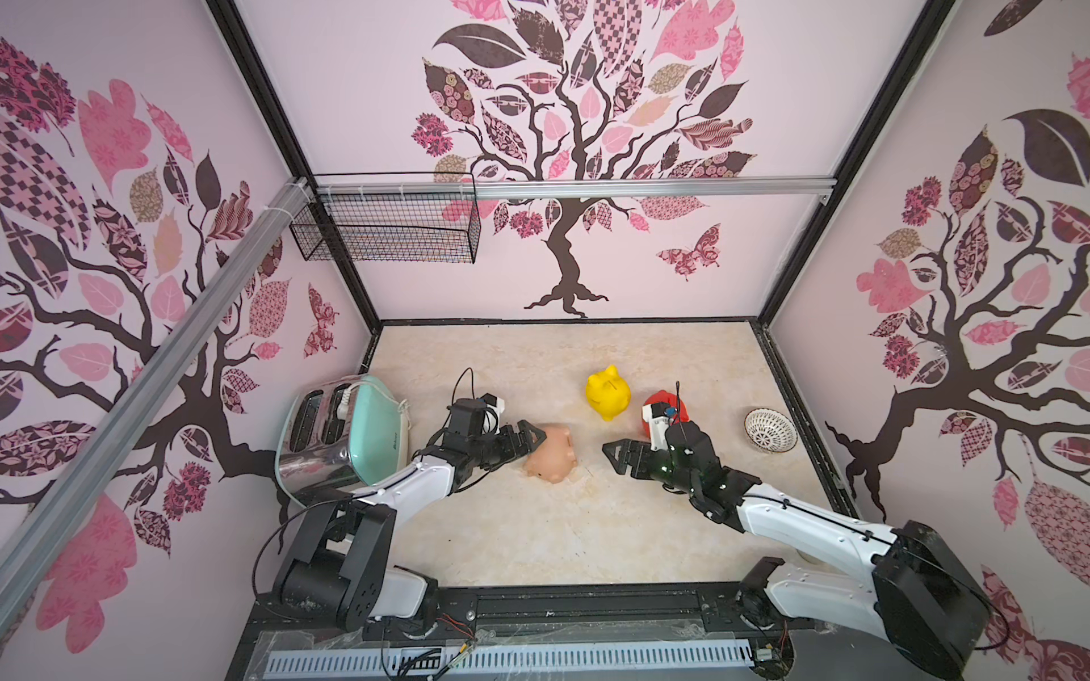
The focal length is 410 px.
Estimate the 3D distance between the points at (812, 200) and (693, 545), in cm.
86.1
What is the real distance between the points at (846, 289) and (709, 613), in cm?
73.2
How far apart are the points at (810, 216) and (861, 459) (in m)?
0.592
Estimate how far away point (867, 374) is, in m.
0.812
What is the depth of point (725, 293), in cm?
123.4
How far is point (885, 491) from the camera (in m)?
0.843
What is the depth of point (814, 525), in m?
0.514
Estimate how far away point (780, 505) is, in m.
0.558
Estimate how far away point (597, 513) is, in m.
0.878
